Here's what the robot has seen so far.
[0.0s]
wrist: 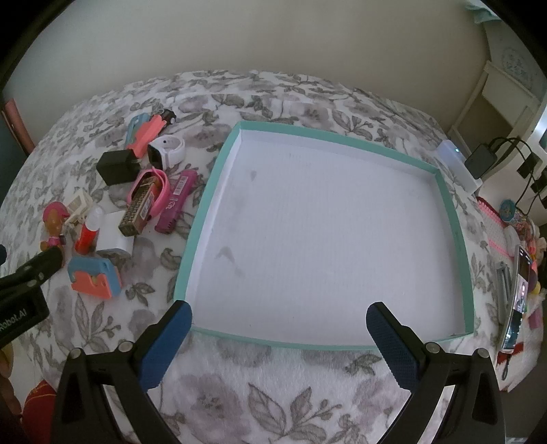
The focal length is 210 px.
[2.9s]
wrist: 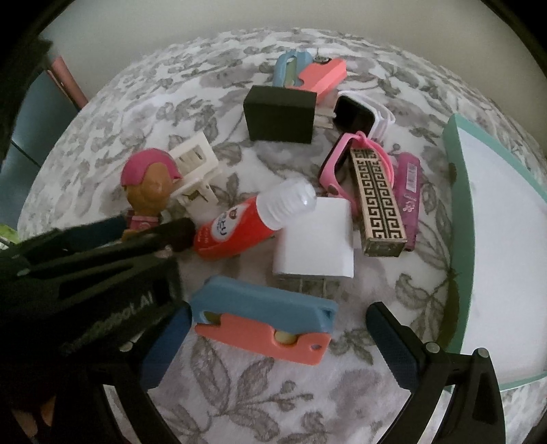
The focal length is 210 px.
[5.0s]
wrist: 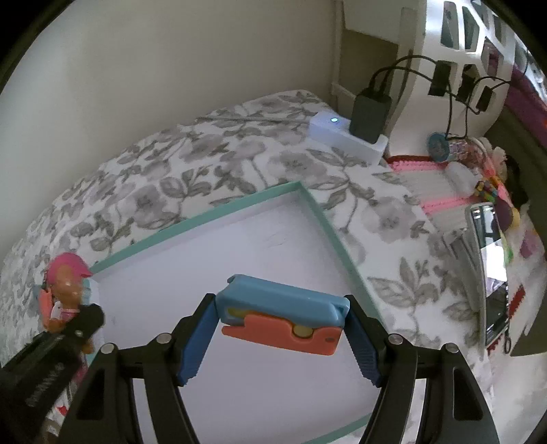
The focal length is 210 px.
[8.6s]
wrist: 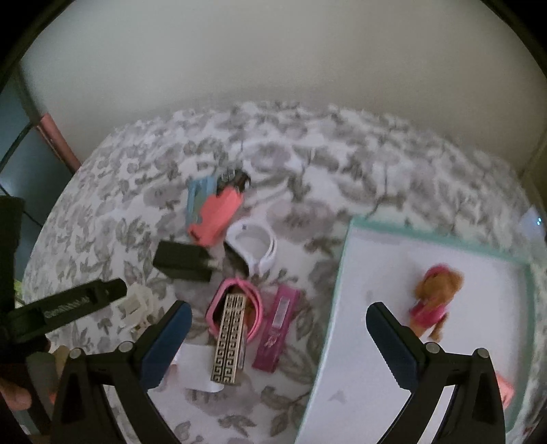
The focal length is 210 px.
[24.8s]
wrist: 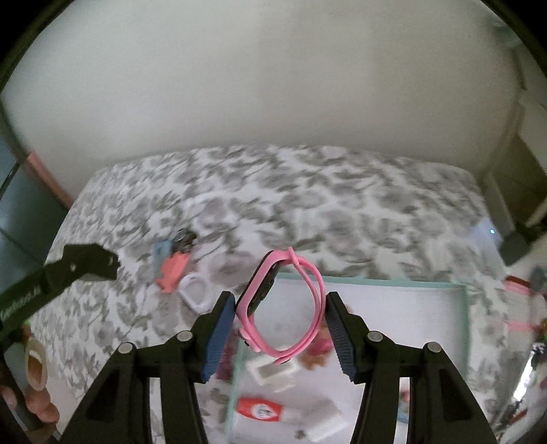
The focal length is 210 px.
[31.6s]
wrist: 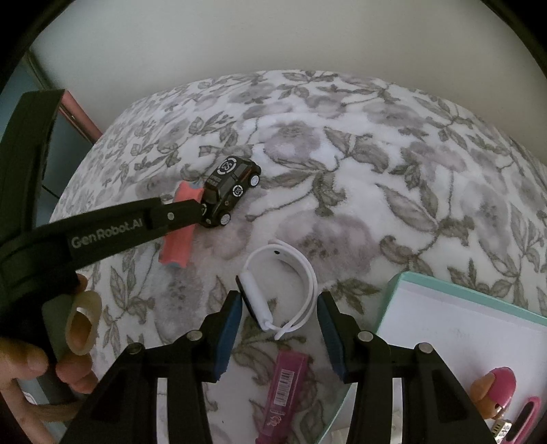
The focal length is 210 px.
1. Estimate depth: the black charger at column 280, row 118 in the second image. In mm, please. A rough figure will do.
About 133 millimeters.
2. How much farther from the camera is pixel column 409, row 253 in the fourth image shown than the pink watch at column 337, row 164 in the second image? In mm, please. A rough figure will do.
59 millimeters.
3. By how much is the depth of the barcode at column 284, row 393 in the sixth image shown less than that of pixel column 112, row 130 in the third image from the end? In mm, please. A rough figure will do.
475 millimeters.
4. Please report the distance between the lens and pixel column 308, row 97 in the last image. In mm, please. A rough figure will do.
About 228 millimeters.
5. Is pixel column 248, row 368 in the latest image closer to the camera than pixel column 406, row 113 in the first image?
Yes.
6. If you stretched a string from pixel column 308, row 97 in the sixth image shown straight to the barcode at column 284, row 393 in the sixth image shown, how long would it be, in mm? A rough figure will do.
About 311 millimeters.
